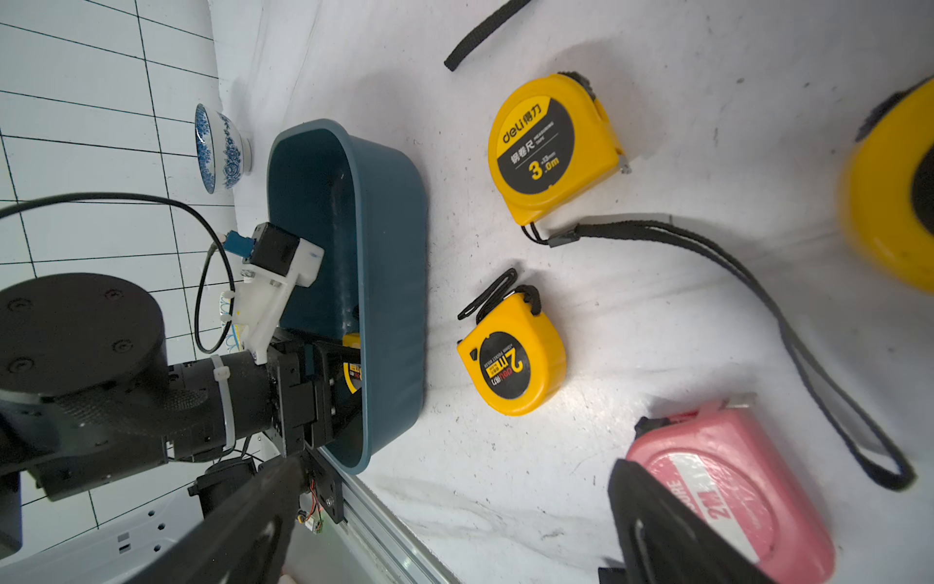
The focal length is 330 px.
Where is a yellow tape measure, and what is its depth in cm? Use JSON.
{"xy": [511, 351], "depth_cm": 17.8}
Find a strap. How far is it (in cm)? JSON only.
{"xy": [659, 232], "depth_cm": 13.5}
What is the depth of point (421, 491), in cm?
30.6
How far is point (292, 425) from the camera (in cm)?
21.0
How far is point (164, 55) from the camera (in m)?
0.569
